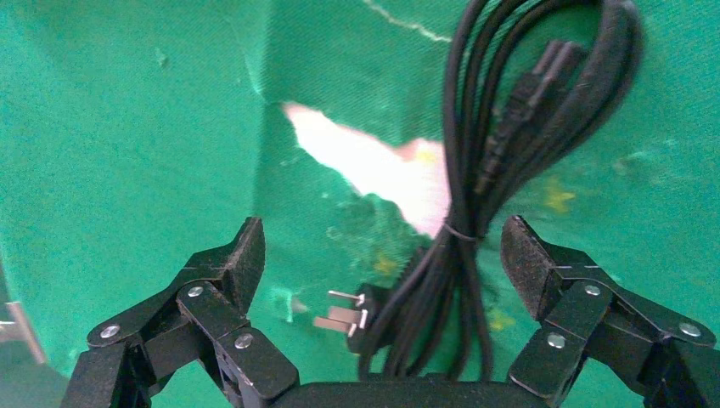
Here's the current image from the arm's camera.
The point at <635, 137> lies at roughly 14.5 cm from the camera.
The distance between the camera and the point at <470, 293> comes out to 17.6 cm.
Seen from the camera, the point at <509, 135> lies at a depth of 14.8 cm.
Out of the point at <184, 246> and the point at <112, 333>, closest to the camera is the point at <112, 333>.
The distance between the lens and the point at <692, 107> is 13.6 cm.
